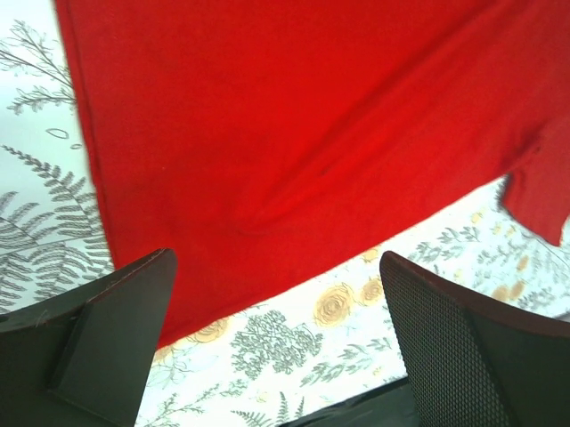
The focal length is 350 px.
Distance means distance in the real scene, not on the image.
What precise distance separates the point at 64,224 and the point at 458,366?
18.1 centimetres

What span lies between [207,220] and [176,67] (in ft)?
0.282

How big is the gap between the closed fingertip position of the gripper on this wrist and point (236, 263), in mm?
85

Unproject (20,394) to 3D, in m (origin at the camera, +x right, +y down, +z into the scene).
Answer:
(-0.047, 0.033, 0.064)

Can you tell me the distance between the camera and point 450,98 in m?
0.278

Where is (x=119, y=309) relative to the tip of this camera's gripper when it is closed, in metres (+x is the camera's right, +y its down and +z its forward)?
(-0.044, 0.009, -0.049)

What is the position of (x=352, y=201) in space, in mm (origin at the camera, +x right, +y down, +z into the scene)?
(55, -11, 261)

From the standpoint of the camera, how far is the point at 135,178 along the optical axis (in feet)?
0.605

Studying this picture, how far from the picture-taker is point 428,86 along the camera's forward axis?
264 millimetres

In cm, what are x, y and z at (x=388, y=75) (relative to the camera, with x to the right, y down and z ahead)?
(7.7, -9.9, 24.2)

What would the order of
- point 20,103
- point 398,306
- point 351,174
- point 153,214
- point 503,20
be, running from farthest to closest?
point 503,20 → point 351,174 → point 153,214 → point 20,103 → point 398,306

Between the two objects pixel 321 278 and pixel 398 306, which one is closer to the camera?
pixel 398 306

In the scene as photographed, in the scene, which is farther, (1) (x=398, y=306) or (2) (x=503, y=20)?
(2) (x=503, y=20)

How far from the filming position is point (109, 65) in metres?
0.165

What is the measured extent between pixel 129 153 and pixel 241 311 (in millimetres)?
129

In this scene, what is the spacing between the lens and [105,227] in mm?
186

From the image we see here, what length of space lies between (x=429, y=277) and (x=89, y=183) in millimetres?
162

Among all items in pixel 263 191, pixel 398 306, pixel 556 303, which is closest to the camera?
pixel 398 306

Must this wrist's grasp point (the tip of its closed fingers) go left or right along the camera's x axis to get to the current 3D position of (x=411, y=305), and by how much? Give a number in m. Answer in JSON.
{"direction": "right", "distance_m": 0.045}

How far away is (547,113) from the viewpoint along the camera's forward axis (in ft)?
1.143

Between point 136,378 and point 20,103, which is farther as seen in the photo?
point 20,103

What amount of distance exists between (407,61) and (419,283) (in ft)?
0.646

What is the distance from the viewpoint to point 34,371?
0.216 feet

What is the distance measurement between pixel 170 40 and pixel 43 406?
0.164 m

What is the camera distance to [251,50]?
19.3 centimetres

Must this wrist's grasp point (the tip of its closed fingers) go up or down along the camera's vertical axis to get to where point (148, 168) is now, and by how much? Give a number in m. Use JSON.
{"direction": "up", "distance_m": 0.044}

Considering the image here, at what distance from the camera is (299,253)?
25.3cm
